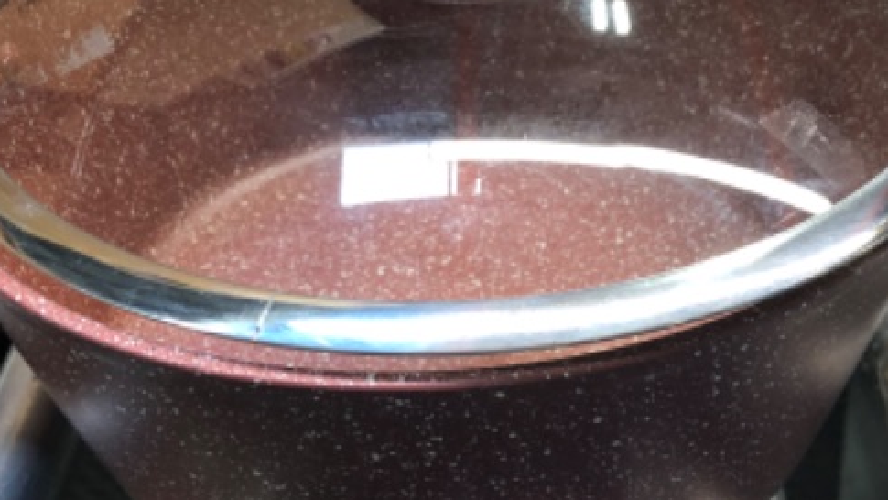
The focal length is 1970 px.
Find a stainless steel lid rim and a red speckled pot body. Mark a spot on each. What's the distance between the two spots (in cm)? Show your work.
Stainless steel lid rim: pixel (486, 315), depth ~ 46.4 cm
Red speckled pot body: pixel (442, 442), depth ~ 47.9 cm
Offset in the image plane ~ 3.4 cm
Depth offset = 47.9 - 46.4 = 1.5 cm
Total distance = sqrt(offset in the image plane**2 + depth offset**2) = sqrt(3.4**2 + 1.5**2) = 3.7 cm
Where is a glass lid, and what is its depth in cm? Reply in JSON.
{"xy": [462, 81], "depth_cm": 57.8}
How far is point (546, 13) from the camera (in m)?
0.590
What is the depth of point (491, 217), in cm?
55.0
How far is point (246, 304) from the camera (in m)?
0.467
